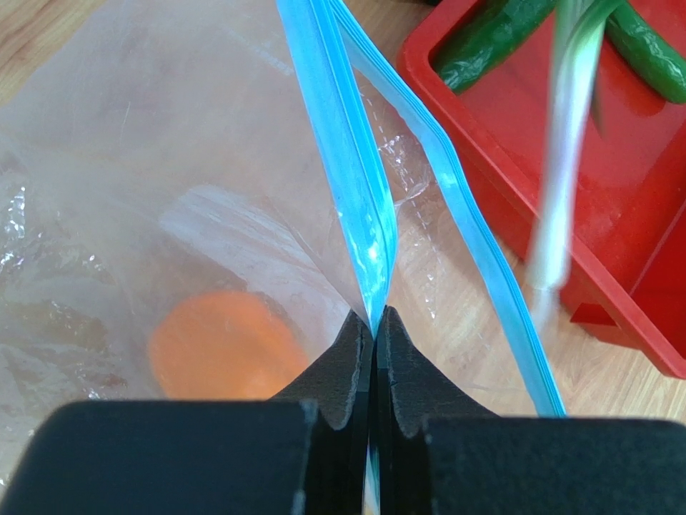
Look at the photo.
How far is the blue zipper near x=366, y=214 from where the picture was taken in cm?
11.5

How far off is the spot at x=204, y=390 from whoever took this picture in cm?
28.0

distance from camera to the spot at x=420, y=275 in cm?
32.6

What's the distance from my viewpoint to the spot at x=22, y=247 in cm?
26.0

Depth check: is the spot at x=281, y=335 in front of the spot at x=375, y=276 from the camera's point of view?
no

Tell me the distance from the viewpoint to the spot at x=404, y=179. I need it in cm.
32.7

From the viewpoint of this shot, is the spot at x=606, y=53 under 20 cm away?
no

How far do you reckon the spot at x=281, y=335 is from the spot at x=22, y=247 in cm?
14.8

